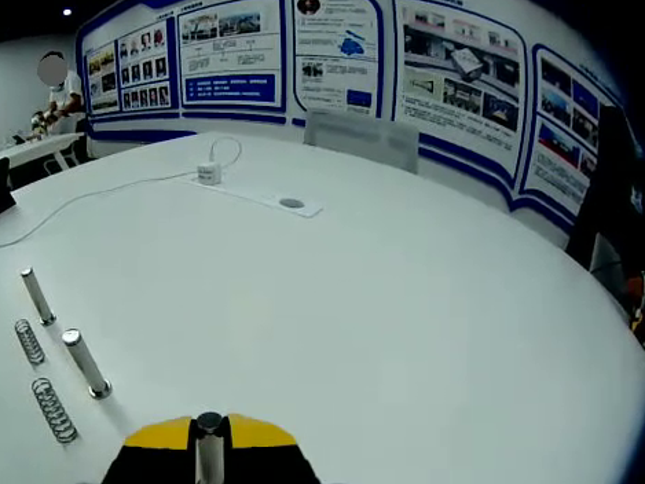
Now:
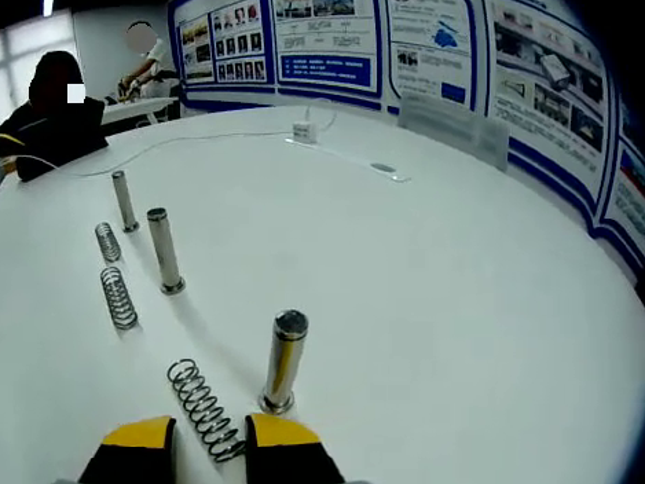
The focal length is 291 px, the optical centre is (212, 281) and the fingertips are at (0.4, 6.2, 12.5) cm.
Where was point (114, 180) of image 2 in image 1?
[23, 276]
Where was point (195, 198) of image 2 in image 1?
[107, 264]
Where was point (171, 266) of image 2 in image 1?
[94, 372]
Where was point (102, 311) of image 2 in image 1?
[40, 421]
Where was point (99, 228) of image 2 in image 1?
[18, 324]
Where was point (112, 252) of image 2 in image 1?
[35, 352]
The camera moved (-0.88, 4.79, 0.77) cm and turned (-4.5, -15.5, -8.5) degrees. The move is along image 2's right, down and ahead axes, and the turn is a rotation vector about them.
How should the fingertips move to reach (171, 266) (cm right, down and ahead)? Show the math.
Same point in image 1: (94, 372)
Lens distortion: too large to triangulate
Depth ≈ 18.1 cm
Right of the camera = (x − centre x) × depth ÷ focal length = (171 − 212) × 18.1 ÷ 291 = -2.6 cm
Down from the camera = (y − centre y) × depth ÷ focal length = (266 − 281) × 18.1 ÷ 291 = -0.9 cm
Offset = (right, down, depth) − fingertips = (-2.6, -0.9, 18.1) − (0.4, 6.2, 12.5) = (-3.0, -7.1, 5.6) cm
Is that point where the fingertips would close? no
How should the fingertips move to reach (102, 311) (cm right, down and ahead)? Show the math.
Same point in image 1: (40, 421)
Lens distortion: too large to triangulate
Depth ≈ 18.5 cm
Right of the camera ≈ -7.4 cm
Down from the camera ≈ 2.0 cm
Offset = (right, down, depth) − fingertips = (-7.4, 2.0, 18.5) − (0.4, 6.2, 12.5) = (-7.8, -4.2, 6.0) cm
Is that point where the fingertips would close? no
